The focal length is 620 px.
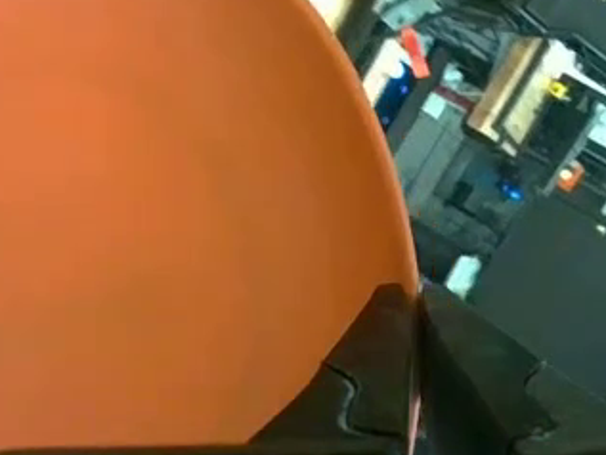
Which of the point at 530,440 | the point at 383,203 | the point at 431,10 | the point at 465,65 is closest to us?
the point at 530,440

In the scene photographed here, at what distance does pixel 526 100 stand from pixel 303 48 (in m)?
2.138

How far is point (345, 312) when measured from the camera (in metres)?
0.133

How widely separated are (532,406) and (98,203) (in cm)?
11.7

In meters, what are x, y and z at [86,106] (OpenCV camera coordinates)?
(-0.050, -0.028, 0.149)

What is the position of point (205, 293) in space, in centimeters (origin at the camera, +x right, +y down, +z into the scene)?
(-2.2, 1.5, 14.9)

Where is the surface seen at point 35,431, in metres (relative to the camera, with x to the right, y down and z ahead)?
(-0.066, 0.050, 0.163)

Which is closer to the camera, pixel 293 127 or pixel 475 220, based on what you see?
pixel 293 127

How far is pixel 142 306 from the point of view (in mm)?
153

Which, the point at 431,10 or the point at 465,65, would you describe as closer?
the point at 431,10

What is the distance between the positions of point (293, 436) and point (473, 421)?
0.067 feet

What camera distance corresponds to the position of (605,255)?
400.7cm

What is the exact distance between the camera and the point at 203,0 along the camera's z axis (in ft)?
0.430

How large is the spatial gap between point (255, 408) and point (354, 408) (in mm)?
84

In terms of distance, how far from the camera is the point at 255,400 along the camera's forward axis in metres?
0.144

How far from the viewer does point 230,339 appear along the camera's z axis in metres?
0.147

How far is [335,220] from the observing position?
130 mm

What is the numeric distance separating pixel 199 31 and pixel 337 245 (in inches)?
2.15

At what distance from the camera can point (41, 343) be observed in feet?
0.527

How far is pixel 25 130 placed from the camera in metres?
0.152

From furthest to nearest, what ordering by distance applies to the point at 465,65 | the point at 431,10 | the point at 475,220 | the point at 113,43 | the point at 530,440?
1. the point at 475,220
2. the point at 465,65
3. the point at 431,10
4. the point at 113,43
5. the point at 530,440

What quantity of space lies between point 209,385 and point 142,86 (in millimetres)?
70

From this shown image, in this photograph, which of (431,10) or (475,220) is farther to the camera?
(475,220)
